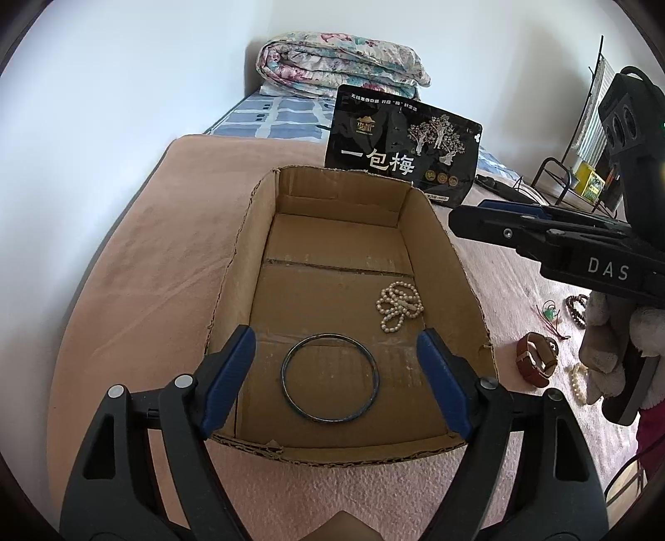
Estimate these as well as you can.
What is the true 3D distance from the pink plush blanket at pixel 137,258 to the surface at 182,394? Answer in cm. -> roughly 23.1 cm
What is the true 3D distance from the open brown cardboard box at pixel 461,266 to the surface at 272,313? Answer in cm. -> roughly 16.1 cm
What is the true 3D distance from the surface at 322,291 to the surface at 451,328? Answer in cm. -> roughly 11.6 cm
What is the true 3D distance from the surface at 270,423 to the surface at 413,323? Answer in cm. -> roughly 14.7 cm
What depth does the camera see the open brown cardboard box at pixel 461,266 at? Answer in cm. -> roughly 19.2 cm
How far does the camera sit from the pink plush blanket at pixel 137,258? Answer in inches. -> roughly 8.6 in
